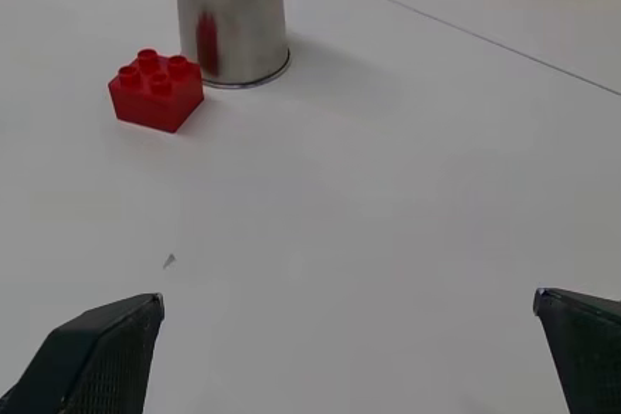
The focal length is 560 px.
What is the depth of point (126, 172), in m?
0.24
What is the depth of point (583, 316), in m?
0.09
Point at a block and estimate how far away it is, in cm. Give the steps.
Pixel: (156, 88)
Edge pixels: (112, 78), (202, 101)
Span in pixels = √((202 − 112)² + (101 − 78)²) = 93 px
Real span ≈ 4.1 cm
Distance from the camera = focal length × real span / span in pixels = 560 × 4.1 / 93 = 24.7 cm
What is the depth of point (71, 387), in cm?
6.6
